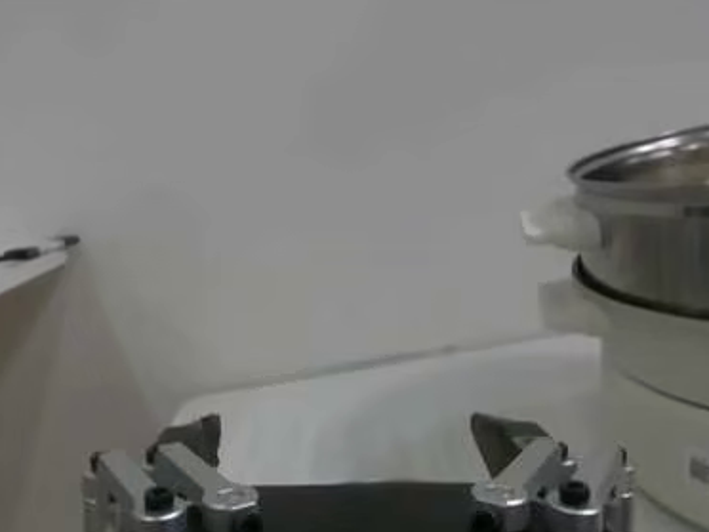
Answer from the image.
Farther one, the surface at (654, 363) or the surface at (197, 33)?
the surface at (197, 33)
